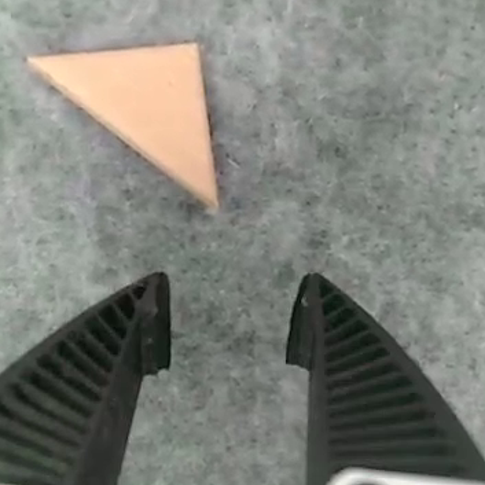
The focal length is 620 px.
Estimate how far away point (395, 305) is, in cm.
14.0
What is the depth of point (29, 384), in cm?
9.4
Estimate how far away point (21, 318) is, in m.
0.130
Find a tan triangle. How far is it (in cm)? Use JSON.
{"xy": [144, 92], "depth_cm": 12.4}
